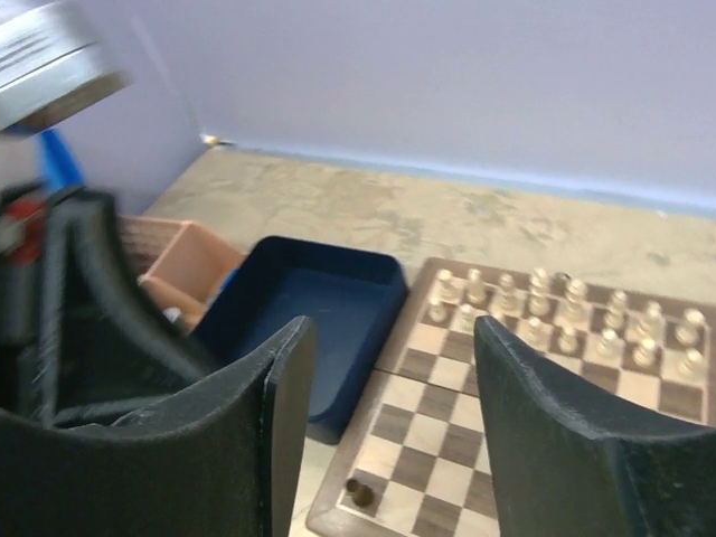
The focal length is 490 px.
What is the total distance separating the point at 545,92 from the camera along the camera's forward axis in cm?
51.3

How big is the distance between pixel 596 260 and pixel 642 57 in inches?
7.86

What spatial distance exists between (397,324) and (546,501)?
16.05 inches

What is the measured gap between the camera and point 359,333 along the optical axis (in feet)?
1.68

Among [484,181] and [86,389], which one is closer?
[86,389]

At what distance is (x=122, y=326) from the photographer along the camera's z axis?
0.620 feet

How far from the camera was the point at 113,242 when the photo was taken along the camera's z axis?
194mm

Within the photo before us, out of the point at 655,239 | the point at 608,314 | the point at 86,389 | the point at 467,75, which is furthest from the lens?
the point at 467,75

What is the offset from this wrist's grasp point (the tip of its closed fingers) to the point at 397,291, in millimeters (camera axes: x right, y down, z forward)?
(29, 5, 328)

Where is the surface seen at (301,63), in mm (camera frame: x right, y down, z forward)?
(-73, -270, 651)

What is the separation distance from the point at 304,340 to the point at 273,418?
32 mm

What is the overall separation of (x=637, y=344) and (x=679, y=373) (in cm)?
3.9

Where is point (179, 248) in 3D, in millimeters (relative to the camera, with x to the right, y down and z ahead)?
(-198, -22, 561)

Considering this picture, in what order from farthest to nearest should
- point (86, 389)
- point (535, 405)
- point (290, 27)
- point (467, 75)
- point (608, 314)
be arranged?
point (290, 27)
point (467, 75)
point (608, 314)
point (86, 389)
point (535, 405)

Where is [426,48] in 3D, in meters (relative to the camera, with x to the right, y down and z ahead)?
(0.078, -0.247, 0.544)

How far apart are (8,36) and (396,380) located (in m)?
0.36

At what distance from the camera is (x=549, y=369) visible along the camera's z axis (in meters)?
0.10

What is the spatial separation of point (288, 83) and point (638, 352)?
55.5cm

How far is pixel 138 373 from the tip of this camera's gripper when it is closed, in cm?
10.9

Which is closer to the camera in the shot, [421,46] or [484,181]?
[421,46]

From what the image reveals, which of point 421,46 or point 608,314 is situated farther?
point 421,46

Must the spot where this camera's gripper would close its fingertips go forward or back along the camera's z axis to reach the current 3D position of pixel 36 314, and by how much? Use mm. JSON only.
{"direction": "forward", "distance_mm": 24}

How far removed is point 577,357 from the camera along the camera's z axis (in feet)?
1.32

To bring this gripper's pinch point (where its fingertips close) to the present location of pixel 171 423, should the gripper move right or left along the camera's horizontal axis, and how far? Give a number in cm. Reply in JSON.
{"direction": "left", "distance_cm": 3.8}

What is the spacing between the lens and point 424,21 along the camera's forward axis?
0.52 m

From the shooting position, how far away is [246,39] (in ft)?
2.19

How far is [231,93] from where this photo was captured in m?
0.76
